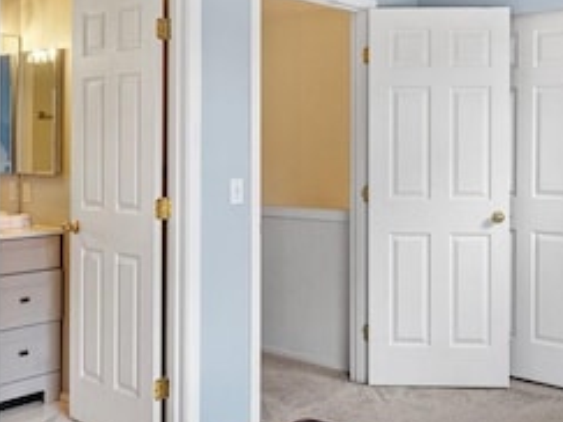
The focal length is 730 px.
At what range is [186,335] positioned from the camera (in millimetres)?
3173

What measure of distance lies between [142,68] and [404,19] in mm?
1419

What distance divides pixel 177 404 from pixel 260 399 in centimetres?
66

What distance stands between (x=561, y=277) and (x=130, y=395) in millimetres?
2153

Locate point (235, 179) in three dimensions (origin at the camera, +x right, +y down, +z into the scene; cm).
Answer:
(-18, -14, 330)

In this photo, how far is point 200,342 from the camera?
10.5ft

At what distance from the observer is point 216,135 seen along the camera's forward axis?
3217 mm

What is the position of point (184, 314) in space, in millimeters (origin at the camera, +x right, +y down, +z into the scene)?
(-371, 413, 3172)

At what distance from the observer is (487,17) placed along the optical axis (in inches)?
145

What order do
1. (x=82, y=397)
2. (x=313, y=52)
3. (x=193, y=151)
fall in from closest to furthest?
(x=193, y=151) < (x=82, y=397) < (x=313, y=52)

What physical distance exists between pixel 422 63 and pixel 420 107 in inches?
9.3

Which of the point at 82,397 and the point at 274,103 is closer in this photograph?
the point at 82,397

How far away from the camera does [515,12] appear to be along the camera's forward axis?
373 cm

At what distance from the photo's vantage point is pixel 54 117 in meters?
4.20

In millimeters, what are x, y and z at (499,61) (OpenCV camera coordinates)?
(1150, -791, 3673)

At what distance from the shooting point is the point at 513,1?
372cm

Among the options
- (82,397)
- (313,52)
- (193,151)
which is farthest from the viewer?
(313,52)

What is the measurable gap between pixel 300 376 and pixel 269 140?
5.65 feet

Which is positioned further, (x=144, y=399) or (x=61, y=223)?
(x=61, y=223)

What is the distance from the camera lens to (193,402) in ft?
10.5

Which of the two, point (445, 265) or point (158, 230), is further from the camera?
point (445, 265)

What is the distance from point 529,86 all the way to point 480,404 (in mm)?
1673

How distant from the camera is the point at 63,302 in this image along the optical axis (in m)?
4.07
